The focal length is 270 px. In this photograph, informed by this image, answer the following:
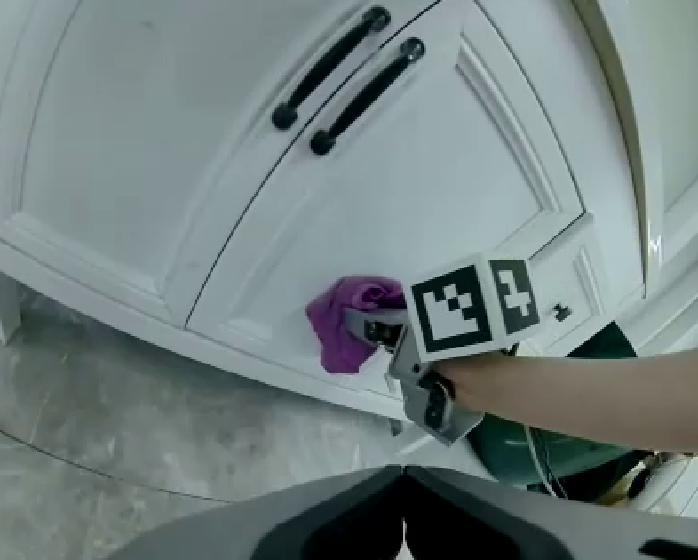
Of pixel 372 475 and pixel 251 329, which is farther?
pixel 251 329

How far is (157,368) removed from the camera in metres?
0.441

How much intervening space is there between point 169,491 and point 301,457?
0.855 ft

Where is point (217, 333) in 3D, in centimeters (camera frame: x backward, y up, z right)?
(-32.9, -6.2, -16.8)

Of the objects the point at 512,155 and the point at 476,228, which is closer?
the point at 512,155

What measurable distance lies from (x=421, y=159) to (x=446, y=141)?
1.12 inches

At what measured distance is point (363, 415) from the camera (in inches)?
26.59

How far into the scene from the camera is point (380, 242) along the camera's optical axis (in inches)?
11.36

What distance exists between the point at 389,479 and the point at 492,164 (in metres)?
0.285

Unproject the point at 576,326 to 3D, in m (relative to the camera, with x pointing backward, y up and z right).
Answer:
(-0.391, -0.070, 0.427)

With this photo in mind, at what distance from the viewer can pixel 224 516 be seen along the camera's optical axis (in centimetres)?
5.6

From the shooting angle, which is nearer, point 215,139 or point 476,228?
point 215,139

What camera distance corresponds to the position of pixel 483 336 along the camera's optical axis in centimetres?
14.8

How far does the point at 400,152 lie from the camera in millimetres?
238

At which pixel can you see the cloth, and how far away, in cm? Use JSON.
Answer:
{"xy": [333, 336], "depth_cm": 30.5}

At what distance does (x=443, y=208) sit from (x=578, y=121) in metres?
0.179

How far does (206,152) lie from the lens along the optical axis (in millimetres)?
223

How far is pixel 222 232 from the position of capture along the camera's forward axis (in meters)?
0.263
